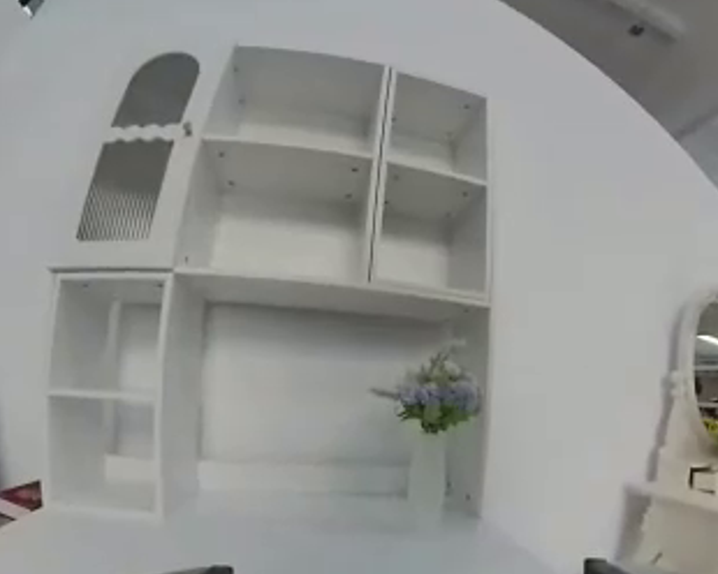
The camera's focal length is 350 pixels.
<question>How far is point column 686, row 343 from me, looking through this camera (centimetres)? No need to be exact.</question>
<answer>Maybe 100 centimetres.</answer>
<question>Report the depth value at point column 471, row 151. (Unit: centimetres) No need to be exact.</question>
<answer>100 centimetres, roughly.</answer>
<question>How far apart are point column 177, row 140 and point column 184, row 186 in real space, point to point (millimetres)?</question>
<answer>Around 123 millimetres, point to point.</answer>
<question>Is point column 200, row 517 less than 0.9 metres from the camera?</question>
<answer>yes</answer>
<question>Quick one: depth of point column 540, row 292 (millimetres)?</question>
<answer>1052 millimetres.</answer>
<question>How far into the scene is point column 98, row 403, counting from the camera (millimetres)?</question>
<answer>It's roughly 752 millimetres from the lens.</answer>
